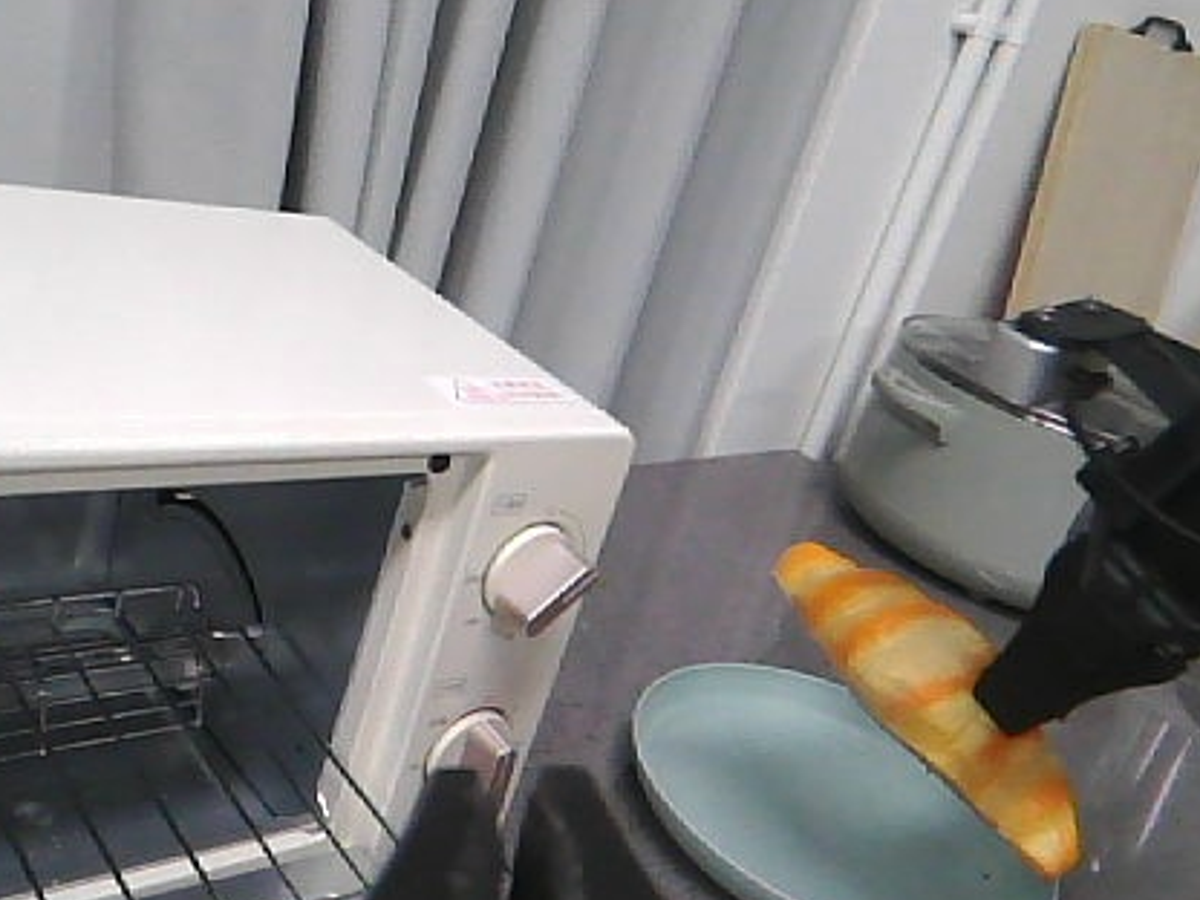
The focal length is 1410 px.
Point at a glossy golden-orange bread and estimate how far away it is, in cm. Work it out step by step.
Location: (912, 656)
Endpoints: (793, 548), (1075, 813)
Span in pixels = √((1075 − 793)² + (813 − 548)²) = 387 px
True span ≈ 14.9 cm
Distance = focal length × true span ÷ span in pixels = 1410 × 14.9 ÷ 387 = 54.3 cm
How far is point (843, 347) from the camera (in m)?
1.106
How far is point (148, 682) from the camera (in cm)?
57.3
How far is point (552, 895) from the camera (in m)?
0.090
